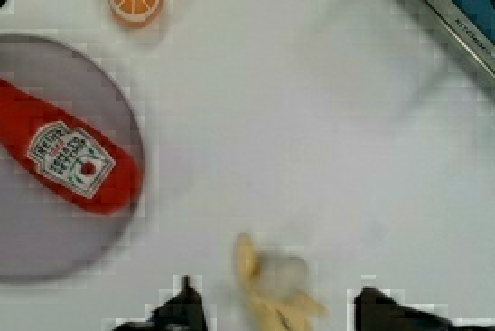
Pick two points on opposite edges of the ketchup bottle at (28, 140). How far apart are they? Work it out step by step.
Physical span ≈ 6.4 cm
Endpoints: (16, 160), (52, 106)
Span in pixels = √((52 - 16)² + (160 - 106)²) = 65 px
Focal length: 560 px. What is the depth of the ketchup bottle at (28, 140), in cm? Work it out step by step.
Distance from the camera = focal length · physical span / span in pixels = 560 · 6.4 / 65 = 55.1 cm
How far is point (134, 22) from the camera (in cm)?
58.6
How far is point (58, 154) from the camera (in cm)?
54.2
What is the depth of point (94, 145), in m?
0.547
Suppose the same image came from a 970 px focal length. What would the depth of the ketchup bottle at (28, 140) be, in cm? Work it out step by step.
Distance from the camera = focal length · physical span / span in pixels = 970 · 6.4 / 65 = 95.5 cm
